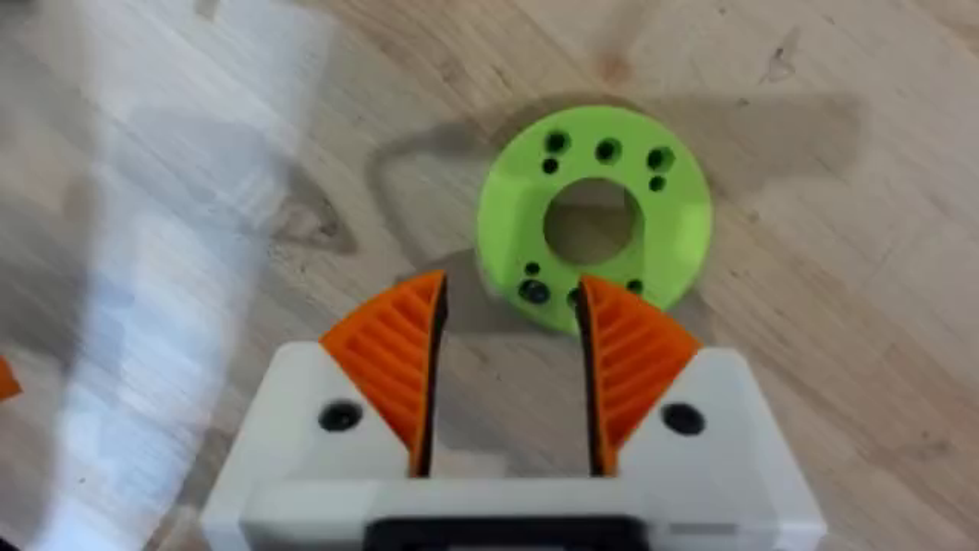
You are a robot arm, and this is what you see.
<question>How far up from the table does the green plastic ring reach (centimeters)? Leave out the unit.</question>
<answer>1.6</answer>
